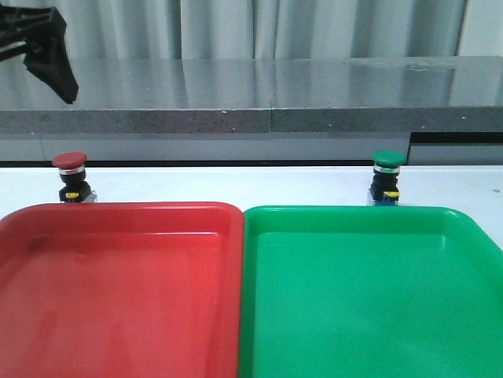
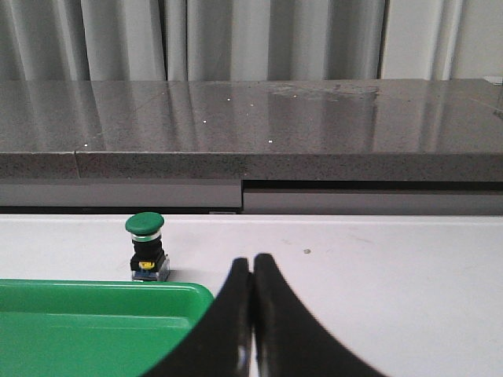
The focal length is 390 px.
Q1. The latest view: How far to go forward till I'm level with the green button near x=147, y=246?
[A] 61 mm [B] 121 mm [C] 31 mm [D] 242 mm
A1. D

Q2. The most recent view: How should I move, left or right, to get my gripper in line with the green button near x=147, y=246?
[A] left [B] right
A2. A

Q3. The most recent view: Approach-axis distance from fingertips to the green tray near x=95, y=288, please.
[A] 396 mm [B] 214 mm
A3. B

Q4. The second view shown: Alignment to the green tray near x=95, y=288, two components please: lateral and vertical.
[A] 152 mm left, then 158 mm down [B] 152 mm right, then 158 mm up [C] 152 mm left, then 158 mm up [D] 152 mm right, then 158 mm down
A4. A

